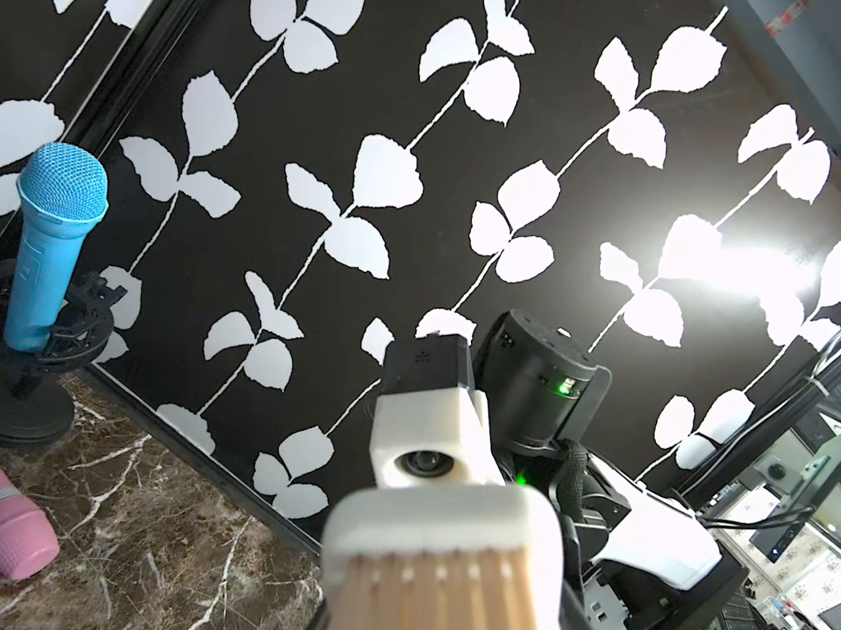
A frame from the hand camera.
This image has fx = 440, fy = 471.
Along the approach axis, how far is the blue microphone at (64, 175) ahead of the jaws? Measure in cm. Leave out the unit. 25.5
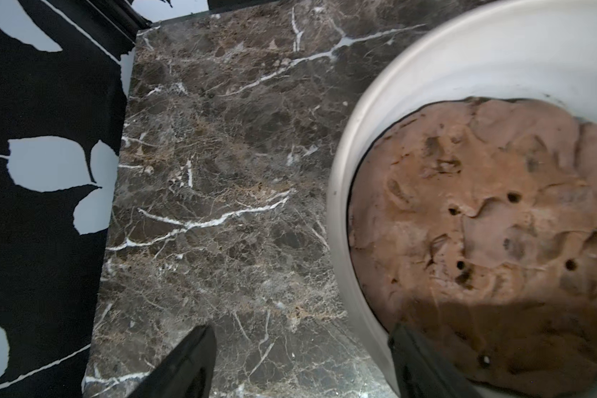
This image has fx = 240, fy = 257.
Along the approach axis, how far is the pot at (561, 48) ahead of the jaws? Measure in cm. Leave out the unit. 9.8
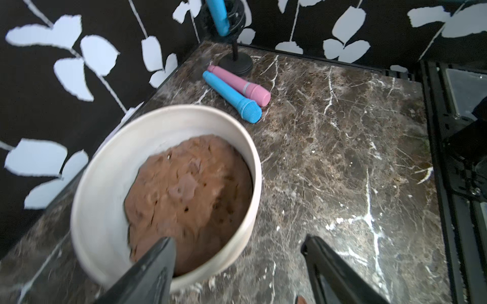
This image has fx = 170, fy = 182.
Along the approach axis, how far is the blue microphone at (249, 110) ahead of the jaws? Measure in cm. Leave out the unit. 34.3
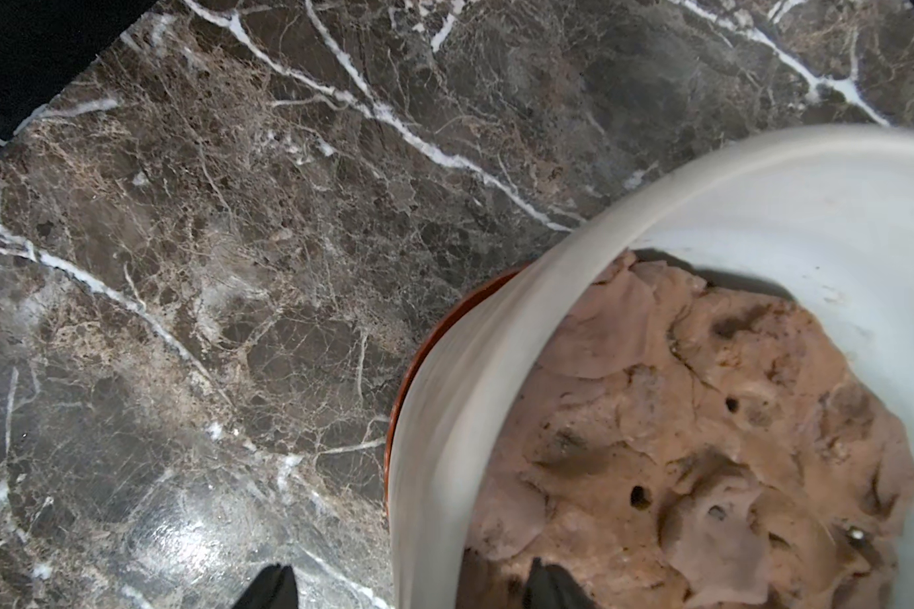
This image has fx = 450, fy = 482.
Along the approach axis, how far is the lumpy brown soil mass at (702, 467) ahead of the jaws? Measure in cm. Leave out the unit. 5.1
